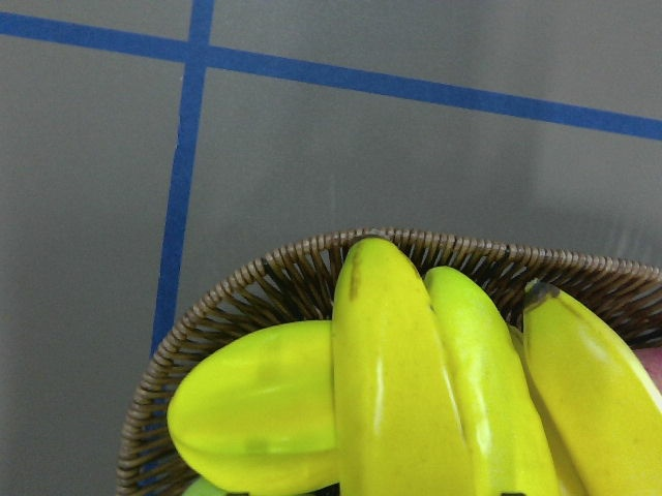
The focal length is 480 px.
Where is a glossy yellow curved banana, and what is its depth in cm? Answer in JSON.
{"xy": [400, 439], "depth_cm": 14.3}
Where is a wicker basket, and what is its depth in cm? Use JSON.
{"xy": [286, 286], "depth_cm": 21.4}
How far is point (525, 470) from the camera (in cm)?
14.7
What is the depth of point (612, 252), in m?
0.252
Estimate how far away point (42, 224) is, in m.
0.234
